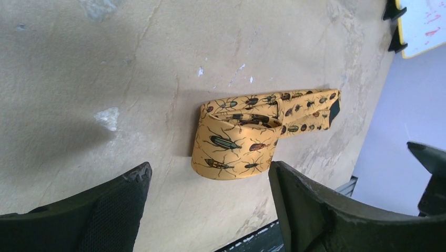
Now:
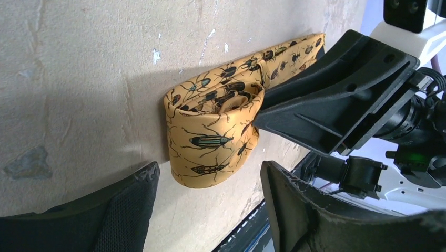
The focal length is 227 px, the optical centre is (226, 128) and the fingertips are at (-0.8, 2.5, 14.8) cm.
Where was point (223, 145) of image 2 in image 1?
[232, 150]
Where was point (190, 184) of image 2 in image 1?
[200, 171]
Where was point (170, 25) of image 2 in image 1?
[215, 54]
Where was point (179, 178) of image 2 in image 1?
[194, 165]
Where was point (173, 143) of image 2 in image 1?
[198, 137]
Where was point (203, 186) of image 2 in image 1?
[209, 177]
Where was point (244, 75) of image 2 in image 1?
[264, 107]
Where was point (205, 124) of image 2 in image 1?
[223, 128]
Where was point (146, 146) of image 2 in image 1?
[177, 134]
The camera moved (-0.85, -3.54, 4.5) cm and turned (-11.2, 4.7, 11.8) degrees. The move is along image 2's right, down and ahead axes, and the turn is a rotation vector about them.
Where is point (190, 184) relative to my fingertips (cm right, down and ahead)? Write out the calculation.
Match in image 1: (200, 171)
Lens distortion: small
Corrected for the turn = (200, 171) rotated by (11.2, -4.7, -11.8) degrees = (186, 133)
Parallax in y = 133 - 184 = -51 px
Pixels from centre = 133 - 128 = 5 px
Depth = (focal length × move down - pixels from centre × move ahead) / parallax = (227 × (-3.54) - 5 × 4.5) / (-51) = (-803.58 - 22.5) / (-51) = -826.08 / (-51) = 16.2 cm
Right of the camera = (x - centre x) × depth / focal length = (190 - 226) × 16.2 / 227 = -2.6 cm
Down from the camera = (y - centre y) × depth / focal length = (184 - 128) × 16.2 / 227 = 4.0 cm
Offset = (right, down, depth) - fingertips = (-2.6, 4.0, 16.2) - (-0.8, 2.5, 14.8) = (-1.8, 1.5, 1.4) cm
Is that point where the fingertips would close? no
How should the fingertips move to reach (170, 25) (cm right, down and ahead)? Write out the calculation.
Match in image 1: (215, 54)
Lens distortion: small
Corrected for the turn = (215, 54) rotated by (11.2, -4.7, -11.8) degrees = (173, 6)
Parallax in y = 6 - 25 = -19 px
Pixels from centre = 6 - 128 = -122 px
Depth = (focal length × move down - pixels from centre × move ahead) / parallax = (227 × (-3.54) - (-122) × 4.5) / (-19) = (-803.58 - (-549)) / (-19) = -254.58 / (-19) = 13.4 cm
Right of the camera = (x - centre x) × depth / focal length = (170 - 226) × 13.4 / 227 = -3.3 cm
Down from the camera = (y - centre y) × depth / focal length = (25 - 128) × 13.4 / 227 = -6.1 cm
Offset = (right, down, depth) - fingertips = (-3.3, -6.1, 13.4) - (-0.8, 2.5, 14.8) = (-2.5, -8.6, -1.4) cm
Is that point where the fingertips would close? no
